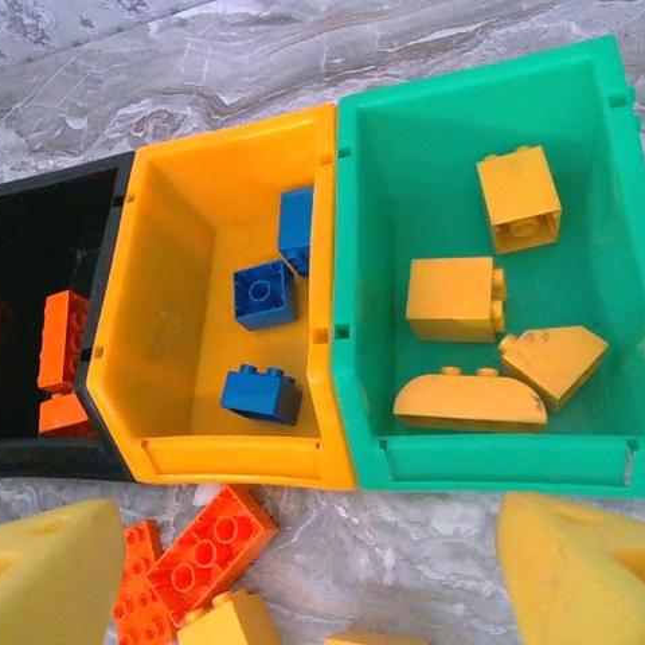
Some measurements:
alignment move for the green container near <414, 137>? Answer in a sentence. Shift it 0.055 metres to the right and 0.044 metres up.
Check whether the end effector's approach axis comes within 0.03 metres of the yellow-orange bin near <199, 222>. no
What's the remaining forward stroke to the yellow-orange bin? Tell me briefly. Looks like 0.262 metres.
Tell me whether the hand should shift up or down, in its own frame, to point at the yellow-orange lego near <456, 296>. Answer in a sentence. For pointing at the yellow-orange lego near <456, 296>, the required vertical shift in the gripper's own frame is down.
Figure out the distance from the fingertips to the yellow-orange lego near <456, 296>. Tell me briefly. Looks like 0.172 metres.
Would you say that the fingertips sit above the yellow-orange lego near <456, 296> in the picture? No.
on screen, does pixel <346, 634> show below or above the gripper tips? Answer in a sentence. In the image, pixel <346, 634> is below the gripper tips.
